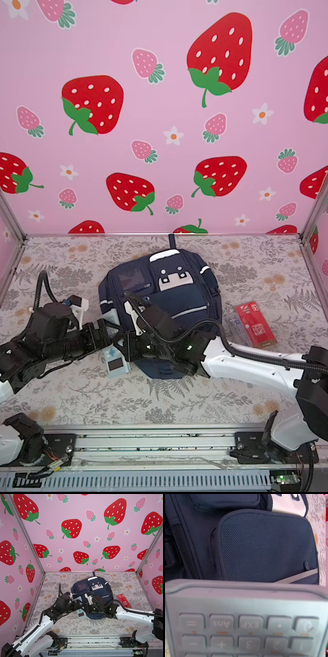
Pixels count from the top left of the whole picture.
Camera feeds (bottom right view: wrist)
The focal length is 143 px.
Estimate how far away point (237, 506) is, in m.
0.198
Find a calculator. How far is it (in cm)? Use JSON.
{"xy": [246, 635], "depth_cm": 6.2}
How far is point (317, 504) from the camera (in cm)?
61.9
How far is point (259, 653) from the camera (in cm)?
6.5
